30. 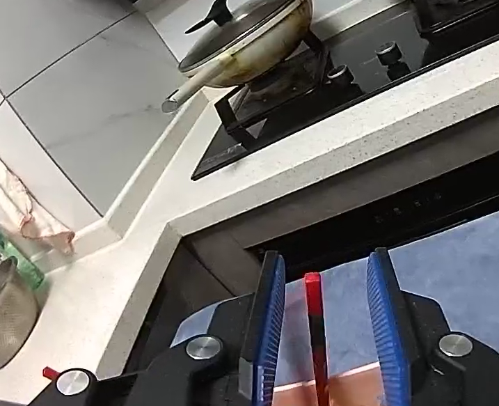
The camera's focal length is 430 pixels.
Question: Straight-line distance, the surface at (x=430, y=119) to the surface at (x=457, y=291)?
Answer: 25.8 cm

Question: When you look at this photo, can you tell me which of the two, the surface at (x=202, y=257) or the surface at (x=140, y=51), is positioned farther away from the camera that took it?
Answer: the surface at (x=140, y=51)

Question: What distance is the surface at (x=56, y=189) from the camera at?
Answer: 79.7 cm

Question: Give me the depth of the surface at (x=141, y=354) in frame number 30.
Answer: 60.9 cm

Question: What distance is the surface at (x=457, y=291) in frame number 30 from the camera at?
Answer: 35.6 cm

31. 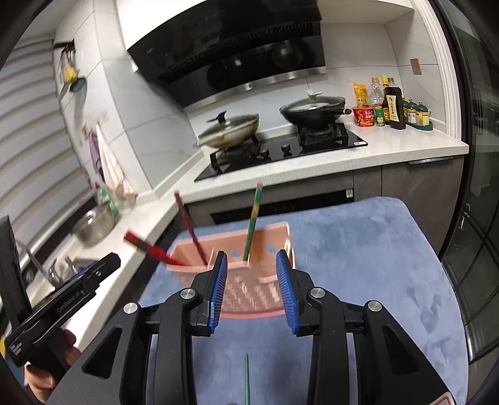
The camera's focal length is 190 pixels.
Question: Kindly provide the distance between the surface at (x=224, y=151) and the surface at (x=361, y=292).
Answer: 89.8 cm

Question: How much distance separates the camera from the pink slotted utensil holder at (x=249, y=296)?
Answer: 26.6 cm

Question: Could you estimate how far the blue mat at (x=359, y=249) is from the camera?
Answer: 34.2 cm

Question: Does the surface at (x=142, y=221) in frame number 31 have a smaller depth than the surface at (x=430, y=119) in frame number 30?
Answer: no

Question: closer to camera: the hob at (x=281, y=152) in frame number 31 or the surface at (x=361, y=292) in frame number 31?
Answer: the surface at (x=361, y=292) in frame number 31

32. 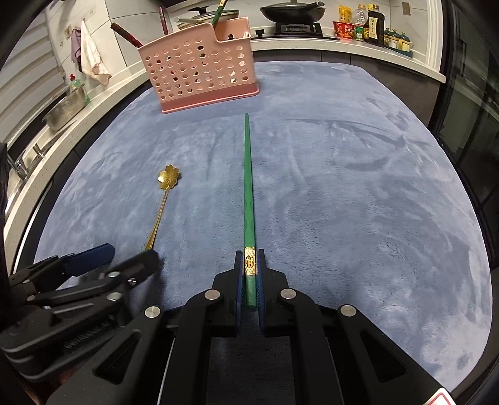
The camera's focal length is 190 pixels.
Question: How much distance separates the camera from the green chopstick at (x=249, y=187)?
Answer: 16.5 cm

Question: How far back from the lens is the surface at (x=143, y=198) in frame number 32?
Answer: 18.6 cm

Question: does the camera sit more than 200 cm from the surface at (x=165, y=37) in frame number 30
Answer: no

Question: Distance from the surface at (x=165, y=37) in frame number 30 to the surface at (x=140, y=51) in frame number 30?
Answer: 12.9 cm

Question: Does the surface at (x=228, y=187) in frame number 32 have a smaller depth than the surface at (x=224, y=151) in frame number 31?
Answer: yes

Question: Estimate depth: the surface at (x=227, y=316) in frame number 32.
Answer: 6.8 cm

